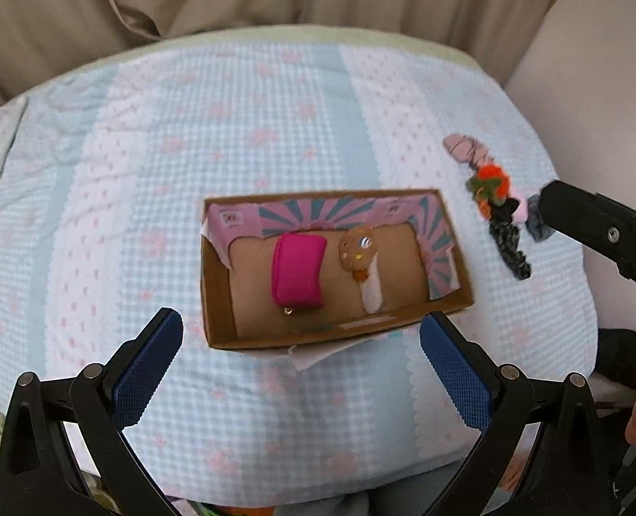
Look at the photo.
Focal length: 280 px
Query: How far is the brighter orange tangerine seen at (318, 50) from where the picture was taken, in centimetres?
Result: I can't spot any brighter orange tangerine.
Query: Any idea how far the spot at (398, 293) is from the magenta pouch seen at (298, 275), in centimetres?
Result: 16.0 cm
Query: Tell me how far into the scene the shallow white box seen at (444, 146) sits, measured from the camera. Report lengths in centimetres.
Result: No shallow white box in view, so I can't say.
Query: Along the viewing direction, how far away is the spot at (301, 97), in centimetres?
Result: 52.1 cm
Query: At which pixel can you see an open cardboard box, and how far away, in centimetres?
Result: (216, 299), 32.2 cm
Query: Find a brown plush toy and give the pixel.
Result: (358, 251)
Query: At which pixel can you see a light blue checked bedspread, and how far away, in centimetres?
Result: (164, 157), 44.3 cm
